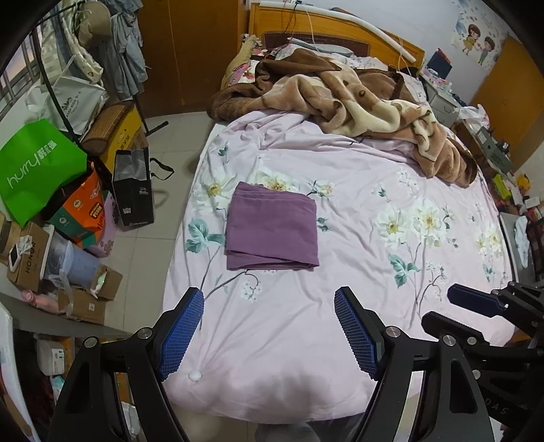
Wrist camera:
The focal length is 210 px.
1. Which is the closer of the two, the spot at (148, 215) or the spot at (390, 200)? Return JSON.
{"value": "spot at (390, 200)"}
2. Between the spot at (153, 104) and the spot at (291, 210), what's closest to the camera? Return JSON.
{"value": "spot at (291, 210)"}
3. how far away is the spot at (308, 145) from the camera in this shot
[inches] Return JSON.
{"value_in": 18.8}
